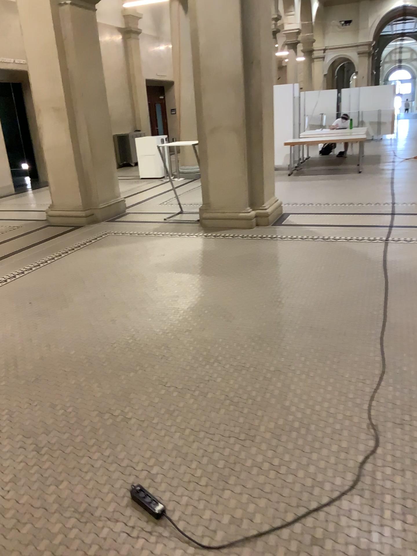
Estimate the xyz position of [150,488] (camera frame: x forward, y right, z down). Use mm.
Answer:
(1988, -247, 927)

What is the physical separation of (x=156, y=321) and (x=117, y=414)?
1.15m

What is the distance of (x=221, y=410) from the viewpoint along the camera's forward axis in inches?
96.6

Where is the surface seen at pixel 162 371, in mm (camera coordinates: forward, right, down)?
(2865, -275, 613)

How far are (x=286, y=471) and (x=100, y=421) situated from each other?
1.01 m

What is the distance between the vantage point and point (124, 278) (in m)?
4.56

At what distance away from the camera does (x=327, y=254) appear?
4.76 m

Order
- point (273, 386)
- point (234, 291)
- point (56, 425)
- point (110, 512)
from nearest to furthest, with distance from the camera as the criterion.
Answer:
point (110, 512)
point (56, 425)
point (273, 386)
point (234, 291)

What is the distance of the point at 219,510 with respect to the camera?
1848 mm

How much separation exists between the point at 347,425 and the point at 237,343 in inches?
41.1

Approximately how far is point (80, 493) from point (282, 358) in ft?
4.69

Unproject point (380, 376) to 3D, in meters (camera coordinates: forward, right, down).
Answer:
(2.64, 0.98, 0.59)

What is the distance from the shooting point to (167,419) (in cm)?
242

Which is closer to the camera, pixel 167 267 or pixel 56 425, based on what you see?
pixel 56 425

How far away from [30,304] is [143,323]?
1204mm

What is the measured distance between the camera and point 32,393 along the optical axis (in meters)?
2.74

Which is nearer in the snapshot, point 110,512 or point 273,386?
point 110,512

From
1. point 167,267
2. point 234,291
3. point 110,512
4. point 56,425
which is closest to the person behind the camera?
point 110,512

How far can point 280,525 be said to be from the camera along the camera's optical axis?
1.76 meters

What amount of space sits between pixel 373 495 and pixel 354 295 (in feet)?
6.81

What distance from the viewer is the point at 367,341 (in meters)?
3.04

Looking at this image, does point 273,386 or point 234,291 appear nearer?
point 273,386

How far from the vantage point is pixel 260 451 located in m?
2.14
